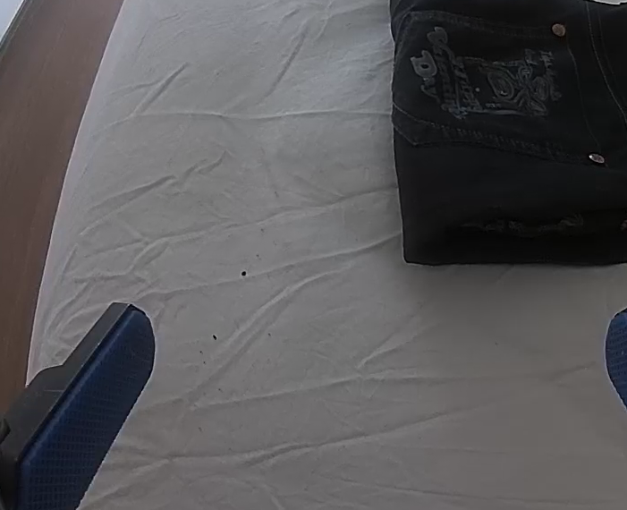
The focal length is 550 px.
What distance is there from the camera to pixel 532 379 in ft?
0.94

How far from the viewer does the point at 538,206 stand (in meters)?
0.31

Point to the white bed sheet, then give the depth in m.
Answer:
(307, 381), 0.296 m

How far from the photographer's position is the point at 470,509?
254 mm

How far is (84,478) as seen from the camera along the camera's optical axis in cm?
9.0

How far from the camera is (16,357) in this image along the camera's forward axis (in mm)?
1079

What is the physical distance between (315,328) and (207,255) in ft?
0.27

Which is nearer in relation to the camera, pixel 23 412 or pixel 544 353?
pixel 23 412

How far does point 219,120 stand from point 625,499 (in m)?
0.36

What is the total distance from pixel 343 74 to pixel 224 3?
152 millimetres

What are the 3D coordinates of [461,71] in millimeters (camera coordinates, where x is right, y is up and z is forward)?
(102, 127, 364)

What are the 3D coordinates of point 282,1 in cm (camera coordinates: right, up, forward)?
(-3.2, 22.4, 46.1)

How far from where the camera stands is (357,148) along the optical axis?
372mm

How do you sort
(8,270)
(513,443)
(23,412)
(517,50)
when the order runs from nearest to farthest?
1. (23,412)
2. (513,443)
3. (517,50)
4. (8,270)

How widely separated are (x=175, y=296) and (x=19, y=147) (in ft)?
4.23

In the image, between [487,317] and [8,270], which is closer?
[487,317]

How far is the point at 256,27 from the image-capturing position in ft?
1.46

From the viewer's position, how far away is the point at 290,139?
380 millimetres
